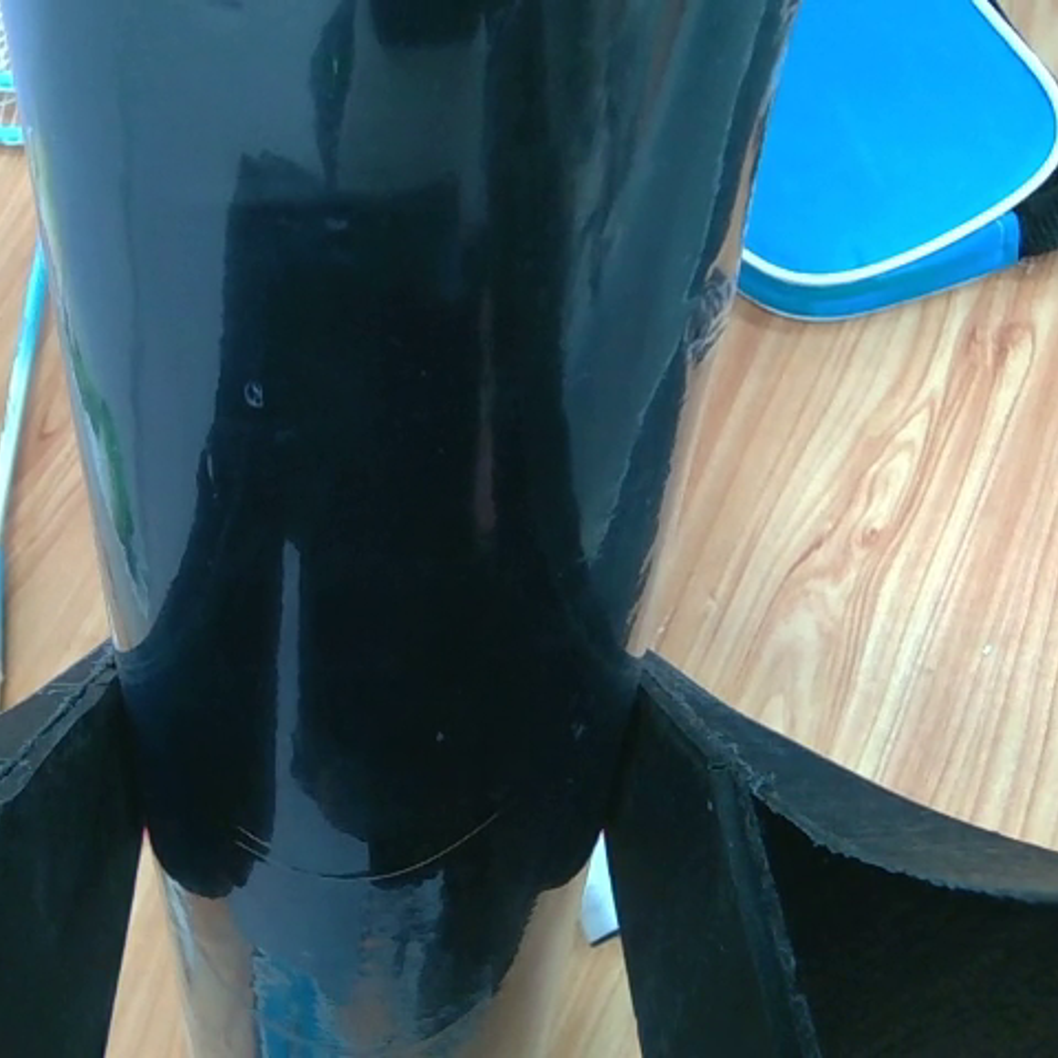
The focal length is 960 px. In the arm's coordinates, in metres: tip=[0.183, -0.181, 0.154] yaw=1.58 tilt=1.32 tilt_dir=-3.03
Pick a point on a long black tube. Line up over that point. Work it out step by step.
Long black tube: at (393, 199)
Going straight down, the gripper lands at: (379, 650)
Error right in the picture ≈ 0.035 m
Error up in the picture ≈ 0.004 m
Picture right, in the arm's axes = (cos(yaw), sin(yaw)) = (cos(1.58), sin(1.58)) = (-0.009, 1.000)
Picture up, in the arm's axes = (-sin(yaw), cos(yaw)) = (-1.000, -0.009)
Move = error right × picture right + error up × picture up = 0.035 × (-0.009, 1.000) + 0.004 × (-1.000, -0.009) = (-0.004, 0.035) m
Target = tip + move = (0.183, -0.181) + (-0.004, 0.035) = (0.179, -0.146) m
Distance to move = √((-0.004)² + 0.035²) = 0.035 m
Already lined up (within 0.02 m)? 0.035 ≥ 0.02, so no
